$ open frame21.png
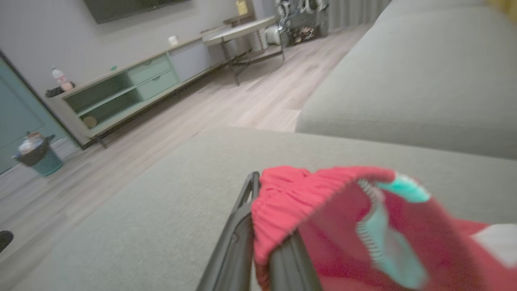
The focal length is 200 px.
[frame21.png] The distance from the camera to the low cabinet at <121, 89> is 184 centimetres.
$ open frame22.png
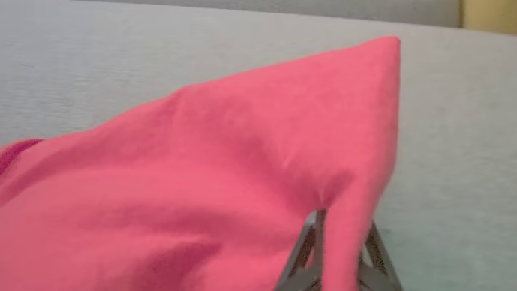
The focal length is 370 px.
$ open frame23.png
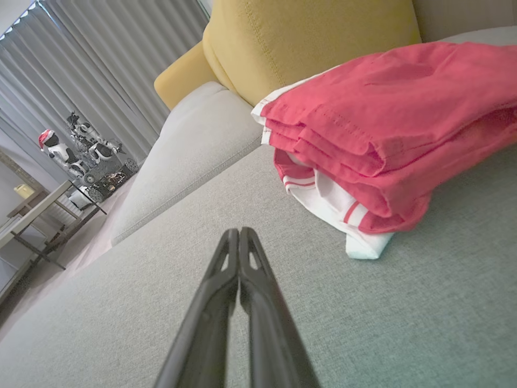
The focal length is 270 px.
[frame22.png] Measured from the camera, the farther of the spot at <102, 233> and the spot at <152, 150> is the spot at <152, 150>.
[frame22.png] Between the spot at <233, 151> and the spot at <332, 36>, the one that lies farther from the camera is the spot at <332, 36>.
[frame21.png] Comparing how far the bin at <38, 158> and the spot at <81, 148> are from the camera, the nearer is the bin at <38, 158>.
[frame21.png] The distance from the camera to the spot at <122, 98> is 188 centimetres.
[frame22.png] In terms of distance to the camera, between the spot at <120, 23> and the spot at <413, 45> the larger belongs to the spot at <120, 23>.
